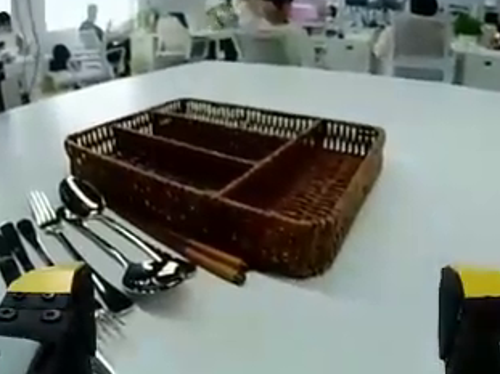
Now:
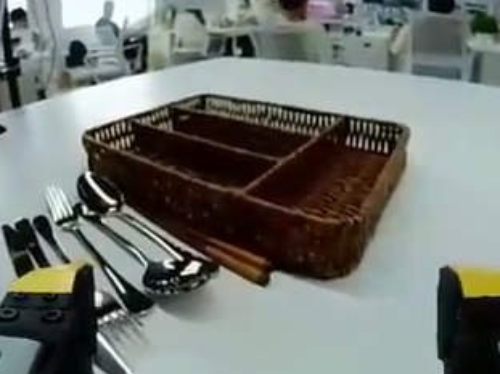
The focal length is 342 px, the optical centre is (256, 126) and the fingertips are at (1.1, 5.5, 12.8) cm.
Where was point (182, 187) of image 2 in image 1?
[161, 190]
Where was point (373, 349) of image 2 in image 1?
[347, 346]
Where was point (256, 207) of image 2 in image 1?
[231, 209]
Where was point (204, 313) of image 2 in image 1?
[183, 312]
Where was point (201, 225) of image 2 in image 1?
[180, 227]
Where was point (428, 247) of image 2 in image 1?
[404, 247]
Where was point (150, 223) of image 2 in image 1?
[130, 225]
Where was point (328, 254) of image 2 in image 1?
[301, 254]
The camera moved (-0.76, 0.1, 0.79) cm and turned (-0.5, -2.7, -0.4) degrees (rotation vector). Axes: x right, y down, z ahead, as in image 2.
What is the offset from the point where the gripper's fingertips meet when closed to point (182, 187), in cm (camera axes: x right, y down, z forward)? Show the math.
In image 1: (161, 190)
Lens distortion: small
Corrected for the turn = (161, 190) rotated by (0.5, 2.7, 0.4) degrees = (178, 186)
Shift in x = 178 - 182 = -4 px, too small to triangulate
Estimated depth ≈ 30.0 cm
Right of the camera ≈ -6.7 cm
Down from the camera ≈ 5.5 cm
From the fingertips = (right, down, depth) - fingertips = (-6.7, 5.5, 30.0) - (1.1, 5.5, 12.8) = (-7.8, 0.0, 17.2) cm
Would the fingertips close on that exact spot? no
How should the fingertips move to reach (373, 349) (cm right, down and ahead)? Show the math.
In image 1: (347, 346)
Lens distortion: too large to triangulate
Estimated depth ≈ 17.2 cm
Right of the camera ≈ 7.4 cm
Down from the camera ≈ 14.1 cm
From the fingertips = (right, down, depth) - fingertips = (7.4, 14.1, 17.2) - (1.1, 5.5, 12.8) = (6.3, 8.6, 4.4) cm
Would the fingertips close on that exact spot? no
